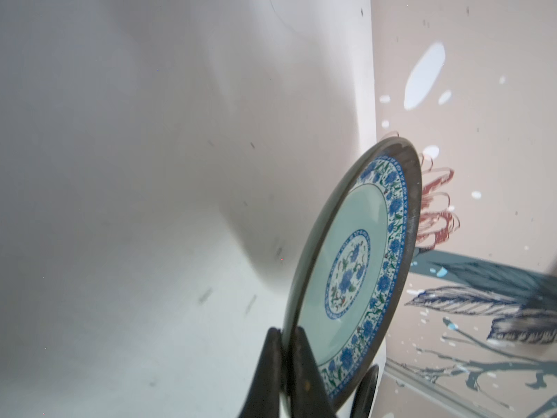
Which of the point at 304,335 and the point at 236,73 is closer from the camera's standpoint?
the point at 304,335

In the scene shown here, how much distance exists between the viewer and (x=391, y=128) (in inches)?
11.85

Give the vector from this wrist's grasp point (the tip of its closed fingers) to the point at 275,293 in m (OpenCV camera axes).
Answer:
(-0.003, 0.008, 0.078)

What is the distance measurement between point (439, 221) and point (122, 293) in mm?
415

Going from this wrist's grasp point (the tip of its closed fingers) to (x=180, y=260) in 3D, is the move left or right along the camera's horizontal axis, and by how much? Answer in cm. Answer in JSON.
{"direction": "left", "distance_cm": 4.5}

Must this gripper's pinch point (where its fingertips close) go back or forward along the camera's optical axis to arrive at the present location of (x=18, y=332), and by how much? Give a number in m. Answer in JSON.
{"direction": "back", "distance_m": 0.027}

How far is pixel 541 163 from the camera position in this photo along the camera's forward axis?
0.247 metres

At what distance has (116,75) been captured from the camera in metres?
0.074

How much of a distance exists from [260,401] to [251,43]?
0.134 m

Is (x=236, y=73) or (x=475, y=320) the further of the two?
(x=475, y=320)

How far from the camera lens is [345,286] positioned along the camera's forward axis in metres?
0.145

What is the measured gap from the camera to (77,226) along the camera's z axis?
0.242 ft

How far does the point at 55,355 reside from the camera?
76 millimetres

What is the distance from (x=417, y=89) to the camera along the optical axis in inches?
10.16

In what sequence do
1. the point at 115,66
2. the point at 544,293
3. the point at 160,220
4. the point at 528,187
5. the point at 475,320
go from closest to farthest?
the point at 115,66, the point at 160,220, the point at 528,187, the point at 544,293, the point at 475,320

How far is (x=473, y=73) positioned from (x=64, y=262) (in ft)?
1.086

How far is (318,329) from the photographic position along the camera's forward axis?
13.2 cm

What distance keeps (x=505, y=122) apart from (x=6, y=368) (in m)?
0.379

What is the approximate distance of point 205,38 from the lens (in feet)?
0.312

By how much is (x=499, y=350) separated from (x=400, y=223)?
58.8 centimetres

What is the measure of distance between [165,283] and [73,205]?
0.044m

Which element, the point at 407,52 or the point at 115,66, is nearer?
the point at 115,66

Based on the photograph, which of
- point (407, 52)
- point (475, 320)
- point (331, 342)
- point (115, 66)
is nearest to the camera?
point (115, 66)

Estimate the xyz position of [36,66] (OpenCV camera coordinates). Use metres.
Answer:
(-0.062, -0.034, 0.061)

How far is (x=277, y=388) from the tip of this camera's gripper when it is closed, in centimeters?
2.9

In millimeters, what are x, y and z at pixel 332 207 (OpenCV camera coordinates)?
(20, -1, 88)

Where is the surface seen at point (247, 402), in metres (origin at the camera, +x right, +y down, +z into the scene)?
(-0.008, 0.047, 0.062)
